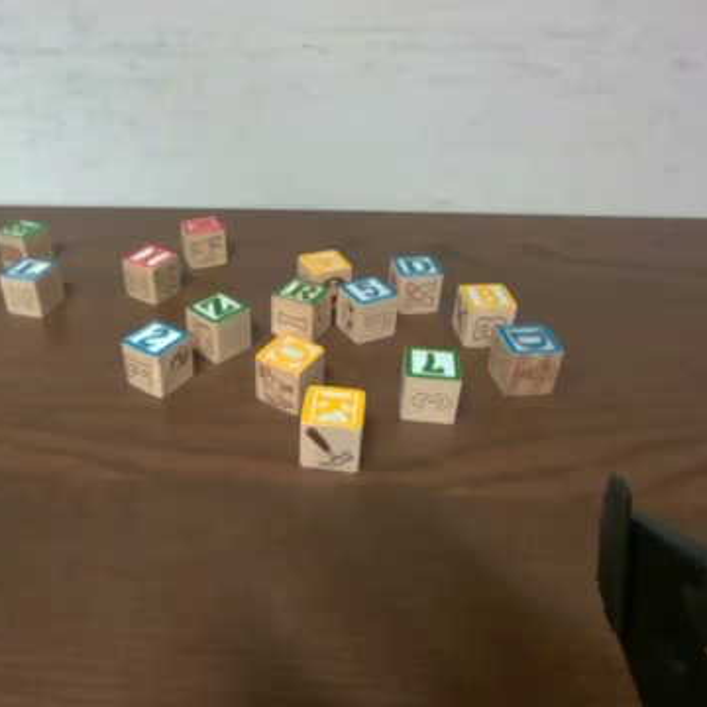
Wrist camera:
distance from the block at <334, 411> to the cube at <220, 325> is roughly 104 millimeters
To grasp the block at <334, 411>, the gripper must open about 29 millimeters.
